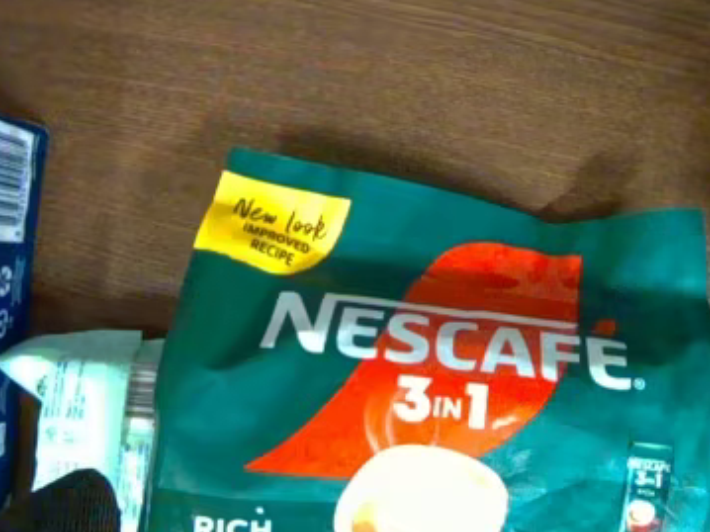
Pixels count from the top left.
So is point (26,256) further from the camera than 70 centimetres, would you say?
Nope.

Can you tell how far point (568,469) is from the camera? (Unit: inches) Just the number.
8.1

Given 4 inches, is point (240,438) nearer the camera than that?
Nope.

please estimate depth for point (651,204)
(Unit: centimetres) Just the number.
26.7

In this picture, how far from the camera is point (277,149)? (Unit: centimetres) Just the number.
28.7

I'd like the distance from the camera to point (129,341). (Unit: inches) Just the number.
10.8

